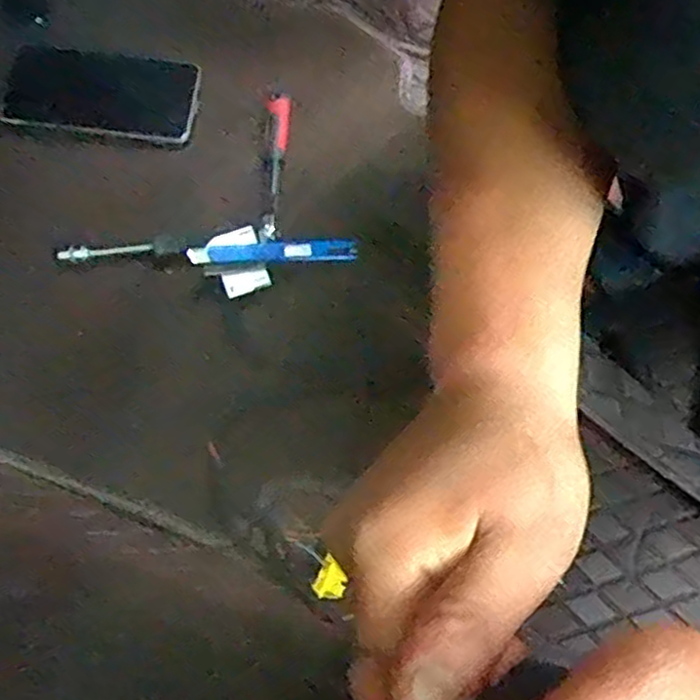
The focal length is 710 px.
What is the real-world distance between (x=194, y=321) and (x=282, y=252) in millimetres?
89

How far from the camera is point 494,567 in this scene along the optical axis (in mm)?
195

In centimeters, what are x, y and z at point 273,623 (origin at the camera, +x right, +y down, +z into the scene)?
(-5.1, 18.3, 47.1)

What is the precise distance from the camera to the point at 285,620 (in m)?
0.47

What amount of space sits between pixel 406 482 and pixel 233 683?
30.8 centimetres

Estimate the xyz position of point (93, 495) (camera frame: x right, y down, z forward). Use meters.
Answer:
(-0.188, 0.107, 0.516)

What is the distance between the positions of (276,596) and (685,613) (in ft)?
0.91

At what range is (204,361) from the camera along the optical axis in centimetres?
57.0

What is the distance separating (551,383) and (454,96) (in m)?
0.17

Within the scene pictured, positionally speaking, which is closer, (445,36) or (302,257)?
(445,36)

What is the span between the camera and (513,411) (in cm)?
23.2

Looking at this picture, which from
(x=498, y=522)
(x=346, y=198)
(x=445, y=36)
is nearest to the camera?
(x=498, y=522)

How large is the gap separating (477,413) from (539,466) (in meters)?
0.03

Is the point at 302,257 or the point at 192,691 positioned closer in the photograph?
the point at 192,691

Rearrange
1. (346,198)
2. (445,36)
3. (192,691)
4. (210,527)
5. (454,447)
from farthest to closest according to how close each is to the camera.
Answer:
(346,198)
(210,527)
(192,691)
(445,36)
(454,447)

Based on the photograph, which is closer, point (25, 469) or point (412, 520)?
point (412, 520)

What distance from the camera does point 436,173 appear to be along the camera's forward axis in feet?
1.15

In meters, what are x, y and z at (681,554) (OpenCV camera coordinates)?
(0.231, 0.142, 0.490)

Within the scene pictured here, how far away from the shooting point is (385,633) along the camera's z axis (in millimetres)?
195

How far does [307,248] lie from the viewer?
54.1 cm

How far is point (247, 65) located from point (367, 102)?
0.12 m

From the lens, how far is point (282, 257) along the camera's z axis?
0.54 metres

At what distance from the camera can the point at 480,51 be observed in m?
0.34
